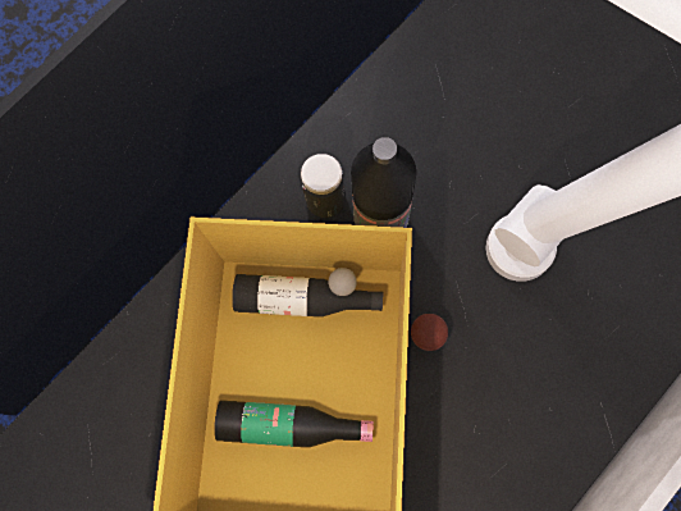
[request] Estimate depth: the point at (161, 258). Round it.
[reply] About 195 centimeters
[request] Estimate the real-world distance between the point at (296, 345) and the jar at (323, 185). Round it.
[reply] About 26 centimeters
[request] what is distance of the jar at (323, 185) to the camera
Round it.
[reply] About 110 centimeters
[request] Say the depth of the bottle at (297, 296). Round it.
[reply] About 112 centimeters
[request] Is the ball at (342, 282) less than 200 centimeters out from the lens?
[reply] Yes
[request] What's the camera depth reading for the point at (177, 281)? Round it.
[reply] About 120 centimeters
[request] How much distance lies between the ball at (342, 282) and the bottle at (297, 296), point to point? Round it.
[reply] About 8 centimeters
[request] Would you say the point at (632, 131) or the point at (534, 190) is farther from the camera?
[reply] The point at (632, 131)
